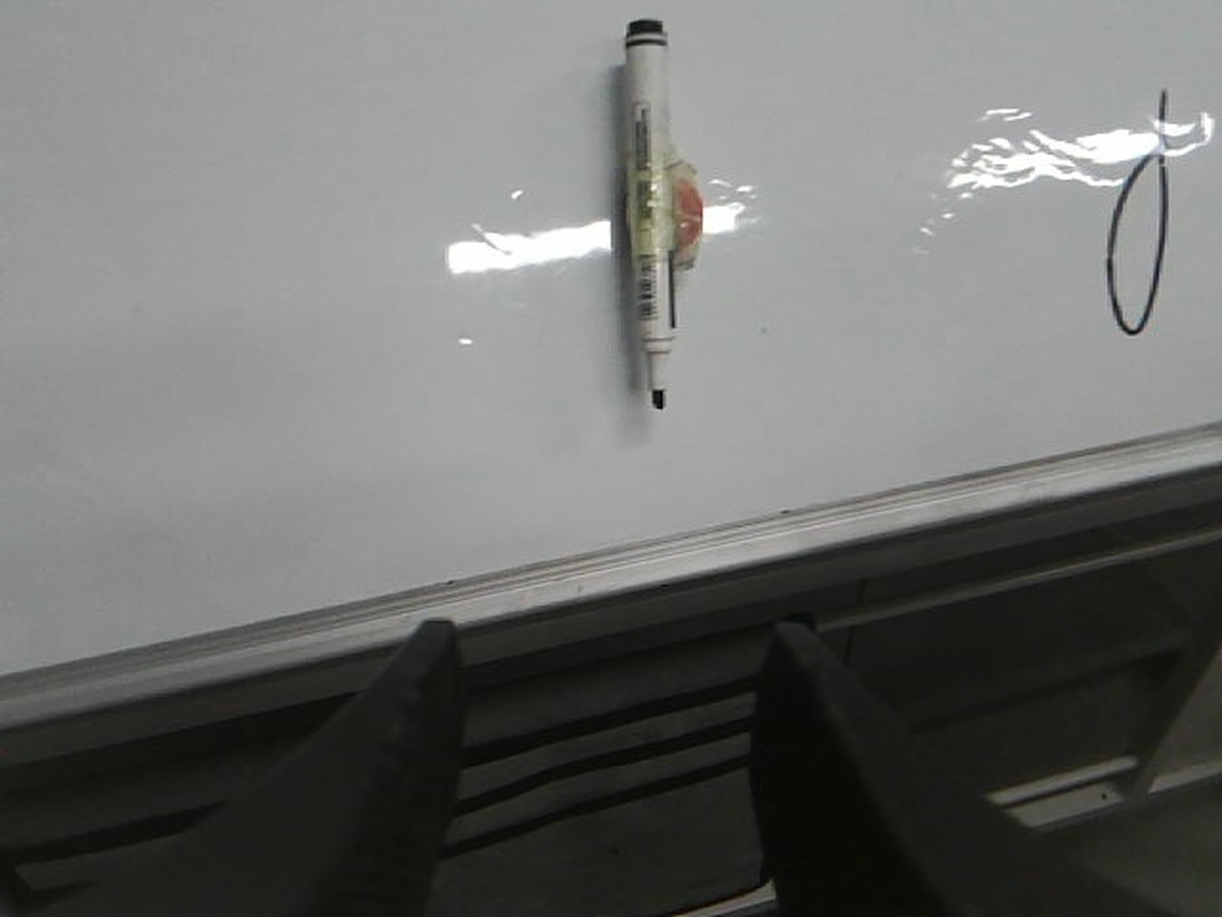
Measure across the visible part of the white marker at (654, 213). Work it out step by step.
Real size ≈ 1.6 cm
Endpoints: (627, 214), (672, 213)
Size in pixels = √((672 − 627)² + (214 − 213)²) = 45 px
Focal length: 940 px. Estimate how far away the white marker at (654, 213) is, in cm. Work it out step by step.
Distance from the camera = focal length × real size / size in pixels = 940 × 1.6 / 45 = 33.4 cm
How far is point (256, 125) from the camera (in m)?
0.326
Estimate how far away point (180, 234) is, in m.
0.324
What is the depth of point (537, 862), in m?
0.551
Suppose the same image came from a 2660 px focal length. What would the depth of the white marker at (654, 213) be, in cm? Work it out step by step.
Distance from the camera = focal length × real size / size in pixels = 2660 × 1.6 / 45 = 94.6 cm
